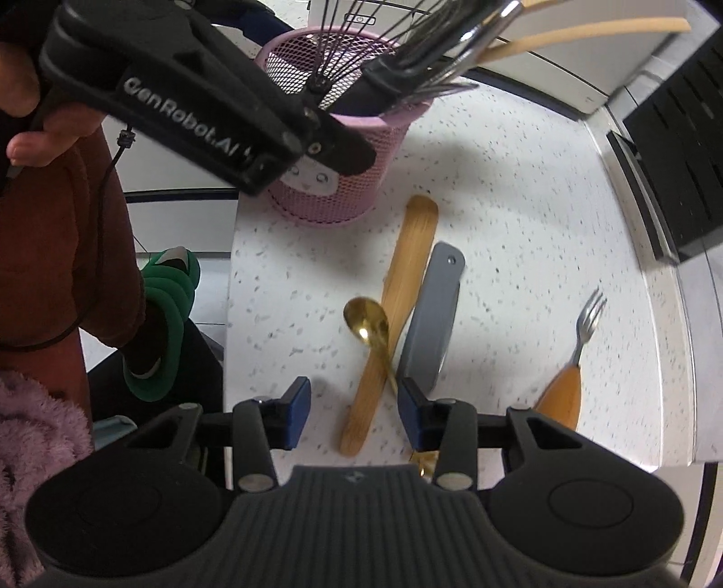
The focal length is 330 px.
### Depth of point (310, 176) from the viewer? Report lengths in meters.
Maybe 0.161 meters.

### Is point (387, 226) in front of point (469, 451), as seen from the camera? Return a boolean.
False

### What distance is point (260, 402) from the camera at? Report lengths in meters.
It's about 0.094 meters away.

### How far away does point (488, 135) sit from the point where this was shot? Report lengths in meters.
Roughly 0.274 meters from the viewpoint.

